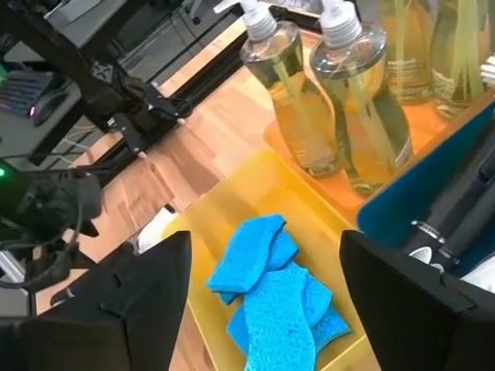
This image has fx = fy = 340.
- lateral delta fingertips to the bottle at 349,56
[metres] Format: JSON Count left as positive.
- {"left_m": -0.076}
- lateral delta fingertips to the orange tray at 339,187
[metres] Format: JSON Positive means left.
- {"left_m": -0.119}
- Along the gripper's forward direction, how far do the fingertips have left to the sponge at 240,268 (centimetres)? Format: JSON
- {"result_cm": 21.5}
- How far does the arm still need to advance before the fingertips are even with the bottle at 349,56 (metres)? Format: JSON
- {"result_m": 0.182}
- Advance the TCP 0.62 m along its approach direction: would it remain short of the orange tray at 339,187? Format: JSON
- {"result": false}
